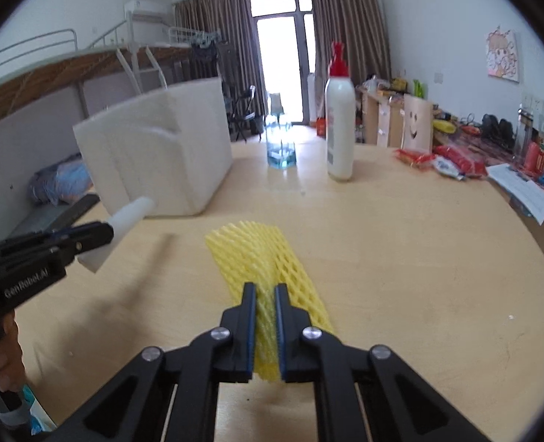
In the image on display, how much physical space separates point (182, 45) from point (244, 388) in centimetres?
294.9

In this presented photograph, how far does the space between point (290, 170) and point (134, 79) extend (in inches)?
68.44

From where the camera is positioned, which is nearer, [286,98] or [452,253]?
[452,253]

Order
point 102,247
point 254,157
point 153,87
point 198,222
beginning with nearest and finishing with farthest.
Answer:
point 102,247 → point 198,222 → point 254,157 → point 153,87

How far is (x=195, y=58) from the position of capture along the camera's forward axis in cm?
217.7

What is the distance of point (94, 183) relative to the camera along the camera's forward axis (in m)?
0.254

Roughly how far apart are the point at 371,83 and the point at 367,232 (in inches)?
107.04

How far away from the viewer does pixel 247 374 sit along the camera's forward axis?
60 mm

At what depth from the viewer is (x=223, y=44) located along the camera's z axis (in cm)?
254.1

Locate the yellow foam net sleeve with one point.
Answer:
(253, 253)

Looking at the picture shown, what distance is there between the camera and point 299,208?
0.269 meters

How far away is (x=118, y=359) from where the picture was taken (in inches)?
4.89

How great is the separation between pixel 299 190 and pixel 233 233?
16.6 cm

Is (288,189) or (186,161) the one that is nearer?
(186,161)

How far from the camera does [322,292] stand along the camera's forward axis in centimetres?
17.1

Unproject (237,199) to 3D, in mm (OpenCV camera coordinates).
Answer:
(-45, -28, 298)

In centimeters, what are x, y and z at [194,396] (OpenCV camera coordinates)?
(-2.0, 4.5, 4.3)

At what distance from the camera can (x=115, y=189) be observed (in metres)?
0.257
